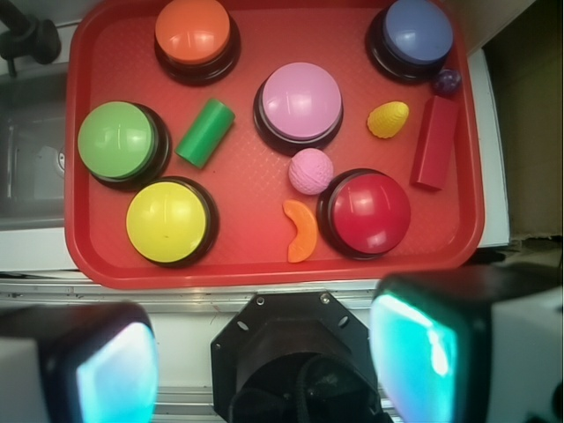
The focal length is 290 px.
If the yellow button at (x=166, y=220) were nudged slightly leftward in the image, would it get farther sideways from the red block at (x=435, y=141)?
yes

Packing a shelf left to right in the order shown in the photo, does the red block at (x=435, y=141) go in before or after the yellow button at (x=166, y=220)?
after

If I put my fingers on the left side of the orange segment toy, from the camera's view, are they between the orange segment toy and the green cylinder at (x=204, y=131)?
yes

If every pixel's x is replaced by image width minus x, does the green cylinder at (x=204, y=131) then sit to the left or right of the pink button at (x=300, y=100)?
right

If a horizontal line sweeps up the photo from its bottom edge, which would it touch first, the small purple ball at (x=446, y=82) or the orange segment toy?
the orange segment toy

